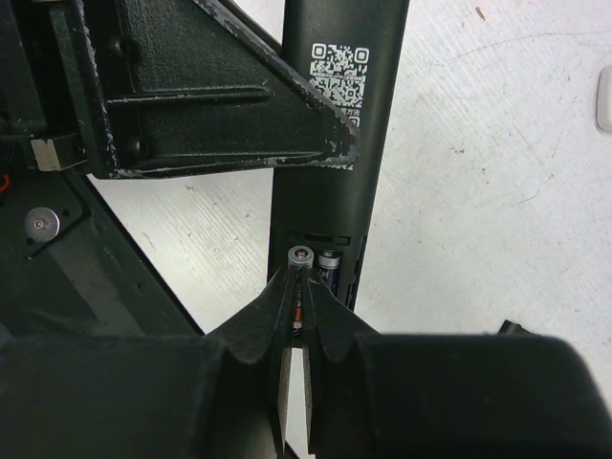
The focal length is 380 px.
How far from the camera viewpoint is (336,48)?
12.1 centimetres

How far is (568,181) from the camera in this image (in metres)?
0.309

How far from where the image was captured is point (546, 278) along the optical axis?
1.028 feet

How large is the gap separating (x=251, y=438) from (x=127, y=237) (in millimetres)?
302

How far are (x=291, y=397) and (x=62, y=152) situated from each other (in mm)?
280

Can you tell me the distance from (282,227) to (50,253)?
278mm

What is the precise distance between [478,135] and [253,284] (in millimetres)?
226

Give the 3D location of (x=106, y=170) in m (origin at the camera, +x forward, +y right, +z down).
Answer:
(0.119, -0.063, -0.018)

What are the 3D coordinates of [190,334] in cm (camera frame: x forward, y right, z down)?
(32.7, -9.9, 9.2)

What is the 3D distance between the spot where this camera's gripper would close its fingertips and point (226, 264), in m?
0.185

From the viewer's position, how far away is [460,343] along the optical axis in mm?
34

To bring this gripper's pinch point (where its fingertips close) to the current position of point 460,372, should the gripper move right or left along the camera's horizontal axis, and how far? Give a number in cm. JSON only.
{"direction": "right", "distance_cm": 1.6}

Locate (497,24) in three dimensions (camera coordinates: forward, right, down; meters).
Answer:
(0.306, 0.159, -0.168)

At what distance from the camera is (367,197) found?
145 mm

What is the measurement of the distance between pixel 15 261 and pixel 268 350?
35.5cm

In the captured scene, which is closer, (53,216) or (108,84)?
(108,84)

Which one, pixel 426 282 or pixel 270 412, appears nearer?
pixel 270 412

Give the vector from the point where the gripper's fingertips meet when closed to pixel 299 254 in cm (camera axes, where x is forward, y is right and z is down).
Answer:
(0.0, 0.1, -0.8)

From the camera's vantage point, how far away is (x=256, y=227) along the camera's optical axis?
0.320m

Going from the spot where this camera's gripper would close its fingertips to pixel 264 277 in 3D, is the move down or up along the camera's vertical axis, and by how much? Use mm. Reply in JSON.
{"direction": "down", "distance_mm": 23}

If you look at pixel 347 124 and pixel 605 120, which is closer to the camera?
pixel 347 124

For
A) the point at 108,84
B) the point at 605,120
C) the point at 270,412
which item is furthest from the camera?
the point at 605,120

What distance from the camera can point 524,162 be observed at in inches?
12.20

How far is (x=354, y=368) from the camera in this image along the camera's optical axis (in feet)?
0.137

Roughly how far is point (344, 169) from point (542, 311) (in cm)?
27.4

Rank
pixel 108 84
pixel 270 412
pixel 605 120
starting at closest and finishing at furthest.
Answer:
1. pixel 270 412
2. pixel 108 84
3. pixel 605 120

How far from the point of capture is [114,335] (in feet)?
1.073
